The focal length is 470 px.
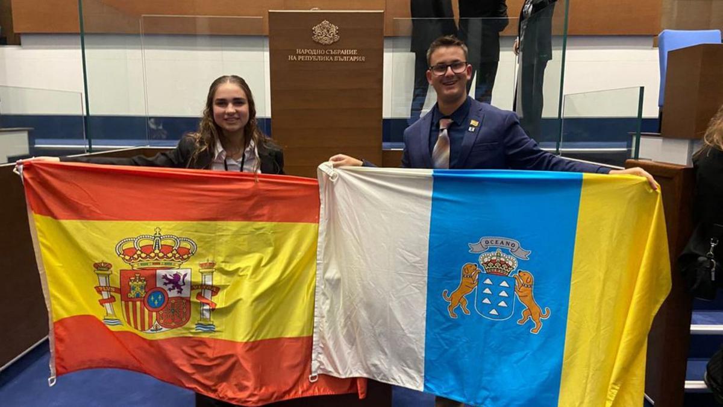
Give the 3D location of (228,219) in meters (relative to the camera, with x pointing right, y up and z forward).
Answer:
(-0.53, -0.06, 1.86)

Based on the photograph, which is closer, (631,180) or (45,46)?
(631,180)

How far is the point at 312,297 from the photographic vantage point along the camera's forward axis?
1864mm

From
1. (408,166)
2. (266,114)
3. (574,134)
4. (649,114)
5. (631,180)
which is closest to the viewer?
(631,180)

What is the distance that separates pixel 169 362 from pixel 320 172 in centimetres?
97

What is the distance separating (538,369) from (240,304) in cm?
114

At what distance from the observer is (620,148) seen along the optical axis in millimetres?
2832

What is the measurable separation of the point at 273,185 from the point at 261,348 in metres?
0.65

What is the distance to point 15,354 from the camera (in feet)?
8.74

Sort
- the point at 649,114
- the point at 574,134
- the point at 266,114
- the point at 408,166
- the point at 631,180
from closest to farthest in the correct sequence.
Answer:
1. the point at 631,180
2. the point at 408,166
3. the point at 574,134
4. the point at 266,114
5. the point at 649,114

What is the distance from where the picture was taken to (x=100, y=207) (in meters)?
1.87

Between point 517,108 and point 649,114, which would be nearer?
point 517,108

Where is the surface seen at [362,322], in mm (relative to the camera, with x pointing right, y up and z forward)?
(4, -467, 1830)

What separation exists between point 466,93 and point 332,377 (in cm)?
124

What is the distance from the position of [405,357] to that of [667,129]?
1788 mm

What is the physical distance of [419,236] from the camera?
1774 millimetres

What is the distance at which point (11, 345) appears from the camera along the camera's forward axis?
263 centimetres

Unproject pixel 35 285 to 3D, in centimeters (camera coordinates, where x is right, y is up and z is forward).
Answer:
(-194, -49, 278)

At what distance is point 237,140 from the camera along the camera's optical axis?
82.0 inches

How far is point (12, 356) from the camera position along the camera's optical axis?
2639 millimetres

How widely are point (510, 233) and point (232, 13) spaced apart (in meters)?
5.61

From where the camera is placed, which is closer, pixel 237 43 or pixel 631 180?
pixel 631 180

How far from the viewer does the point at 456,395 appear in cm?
178
